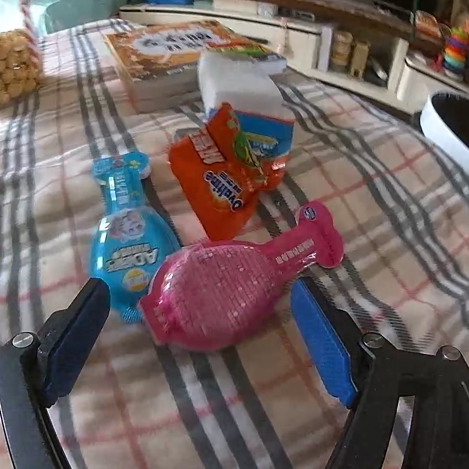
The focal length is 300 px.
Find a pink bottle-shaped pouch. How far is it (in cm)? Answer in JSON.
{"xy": [213, 292], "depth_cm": 11.5}
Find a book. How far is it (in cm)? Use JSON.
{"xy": [157, 59], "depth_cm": 26.4}
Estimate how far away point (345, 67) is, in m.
1.17
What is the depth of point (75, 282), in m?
0.14
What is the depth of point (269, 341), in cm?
11.9
